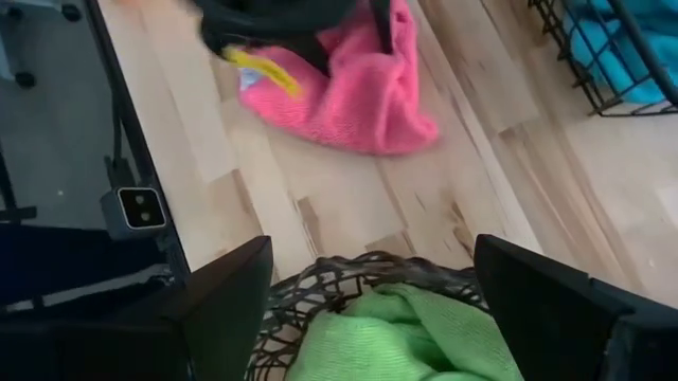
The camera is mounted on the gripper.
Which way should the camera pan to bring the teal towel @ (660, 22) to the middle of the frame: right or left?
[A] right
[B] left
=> [A]
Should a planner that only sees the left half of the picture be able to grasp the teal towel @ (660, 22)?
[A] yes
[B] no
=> [B]
